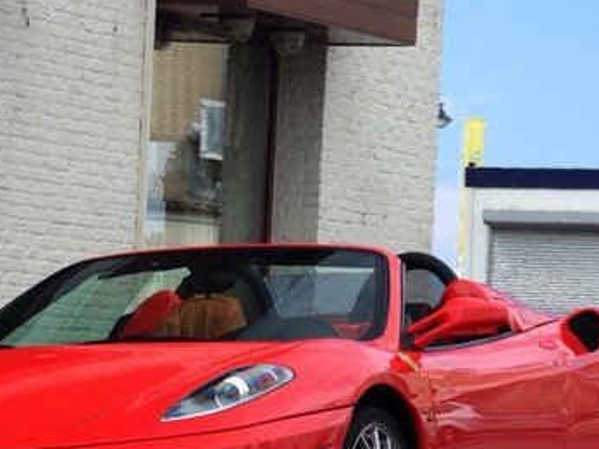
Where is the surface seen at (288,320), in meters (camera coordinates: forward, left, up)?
(8.13, 0.04, -0.32)

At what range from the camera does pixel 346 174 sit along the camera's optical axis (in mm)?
19682

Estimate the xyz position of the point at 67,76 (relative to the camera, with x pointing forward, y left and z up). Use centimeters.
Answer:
(1615, 151, 97)

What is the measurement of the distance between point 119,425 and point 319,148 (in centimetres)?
1229

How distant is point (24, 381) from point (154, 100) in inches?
410

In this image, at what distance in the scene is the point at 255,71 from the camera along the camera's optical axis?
19.2m

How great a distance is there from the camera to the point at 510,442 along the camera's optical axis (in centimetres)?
842

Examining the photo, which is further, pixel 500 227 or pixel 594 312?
pixel 500 227

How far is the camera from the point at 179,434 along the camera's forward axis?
7.00m

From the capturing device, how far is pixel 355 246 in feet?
28.4

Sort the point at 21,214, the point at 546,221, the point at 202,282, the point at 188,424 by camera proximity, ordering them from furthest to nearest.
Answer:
the point at 546,221 > the point at 21,214 > the point at 202,282 > the point at 188,424

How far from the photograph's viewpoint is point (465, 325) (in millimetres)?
8092

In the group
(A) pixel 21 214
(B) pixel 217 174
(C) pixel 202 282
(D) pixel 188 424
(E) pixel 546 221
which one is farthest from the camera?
(E) pixel 546 221

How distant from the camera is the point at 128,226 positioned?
16.8 m

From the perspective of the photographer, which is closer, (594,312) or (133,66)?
(594,312)

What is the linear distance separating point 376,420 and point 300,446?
19.7 inches

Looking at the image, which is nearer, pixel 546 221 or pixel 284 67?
pixel 284 67

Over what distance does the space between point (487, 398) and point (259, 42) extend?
1098 centimetres

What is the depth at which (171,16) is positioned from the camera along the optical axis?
1787 cm

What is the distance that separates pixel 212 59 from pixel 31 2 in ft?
10.2

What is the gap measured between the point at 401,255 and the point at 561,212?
1004 inches

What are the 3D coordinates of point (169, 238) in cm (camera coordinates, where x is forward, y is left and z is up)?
(1817, 95, -10)

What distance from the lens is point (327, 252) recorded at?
8628 millimetres
